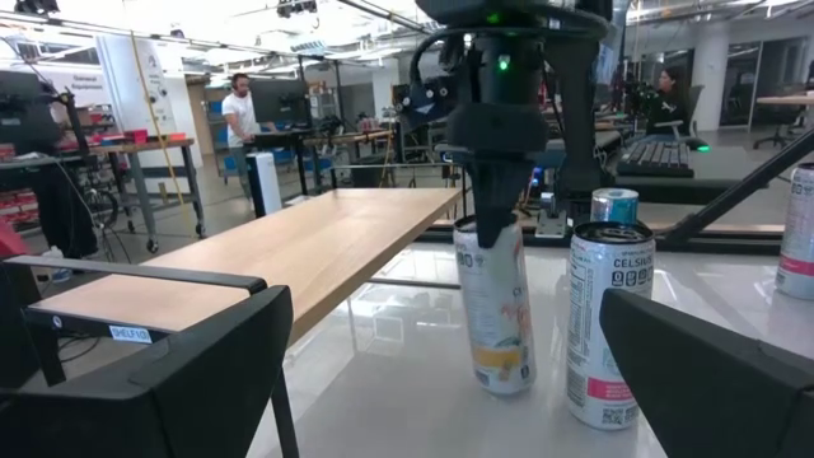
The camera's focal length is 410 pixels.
How far is the silver canned beverage at (x=614, y=202) from the end of the gripper fingers? Give it in centimeters.
=> 25.9 centimeters
In this image, is the white can at (x=490, y=266) less than 10 centimeters from the tips of the fingers?
=> No
